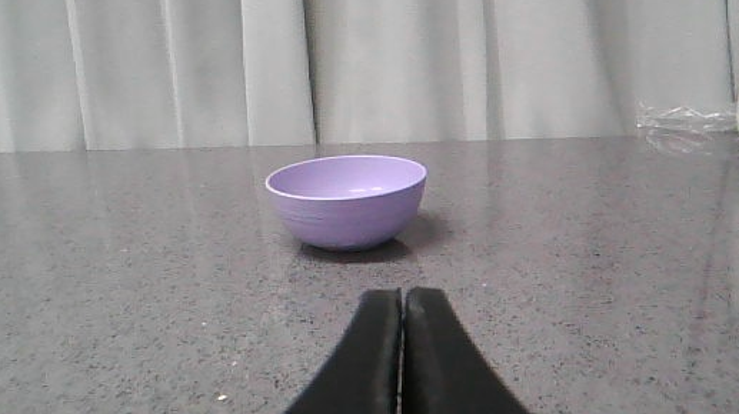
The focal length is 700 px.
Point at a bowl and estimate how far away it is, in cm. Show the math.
Location: (338, 202)
Opposite edges: (272, 203), (419, 203)
Span in pixels = 419 - 272 = 147 px
Real span ≈ 11.6 cm
Depth = focal length * real span / span in pixels = 700 * 11.6 / 147 = 55.2 cm
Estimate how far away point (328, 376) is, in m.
0.087
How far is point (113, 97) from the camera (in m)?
0.990
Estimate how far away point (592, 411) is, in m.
0.354
